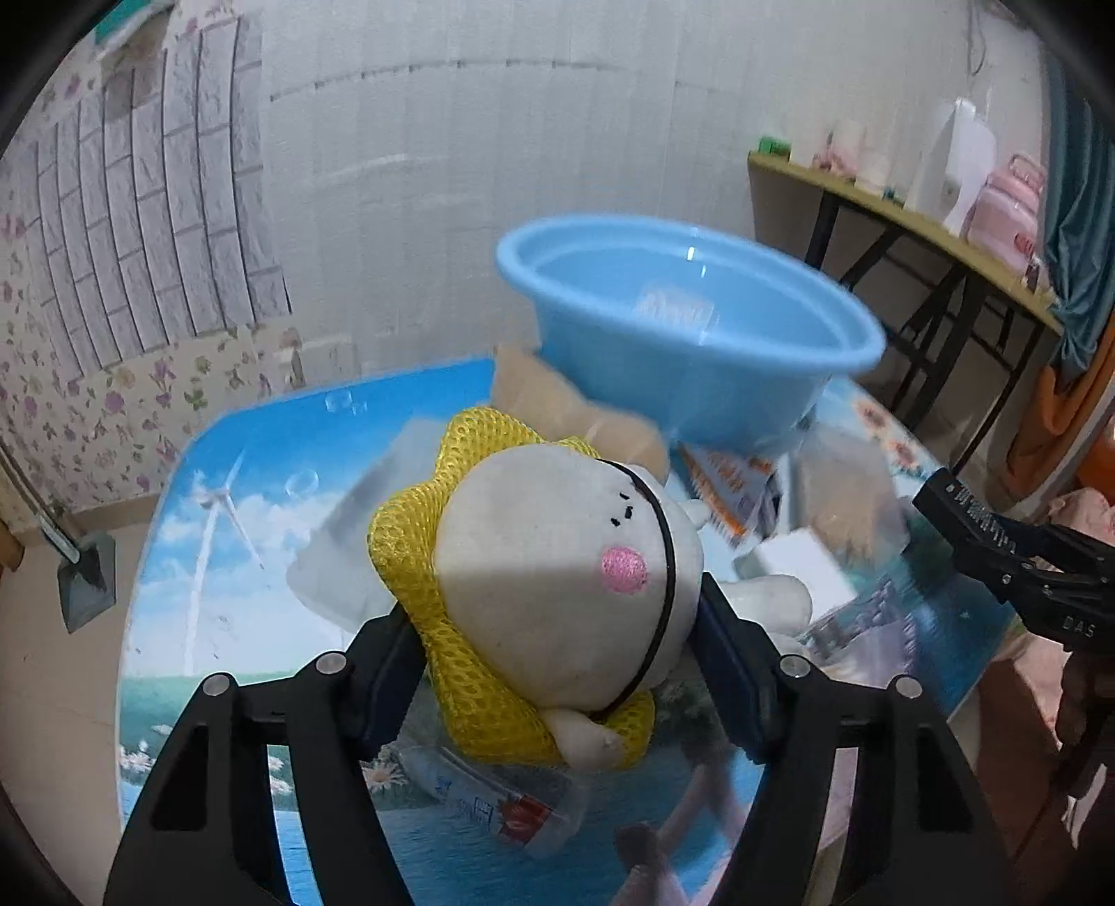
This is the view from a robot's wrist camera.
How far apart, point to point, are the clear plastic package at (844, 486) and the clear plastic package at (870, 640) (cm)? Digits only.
9.1
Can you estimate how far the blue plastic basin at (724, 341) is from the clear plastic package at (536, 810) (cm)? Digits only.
17.0
